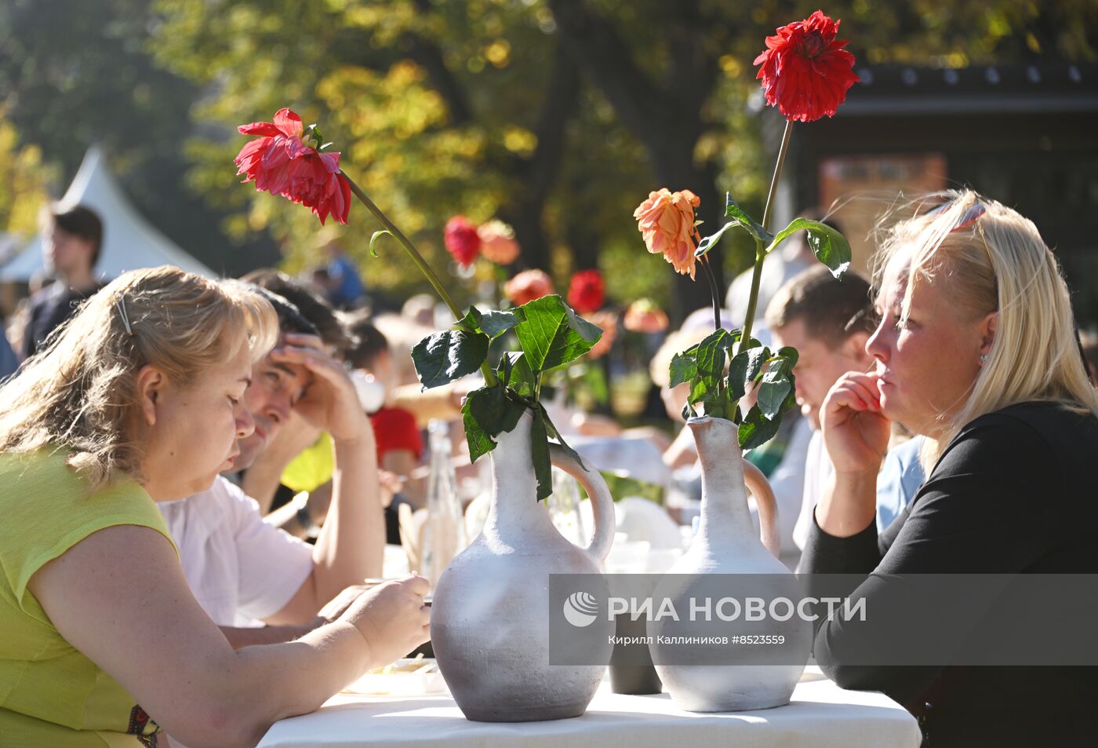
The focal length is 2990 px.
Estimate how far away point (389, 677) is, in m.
3.407
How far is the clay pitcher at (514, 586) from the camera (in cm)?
302.4
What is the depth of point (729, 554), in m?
3.040
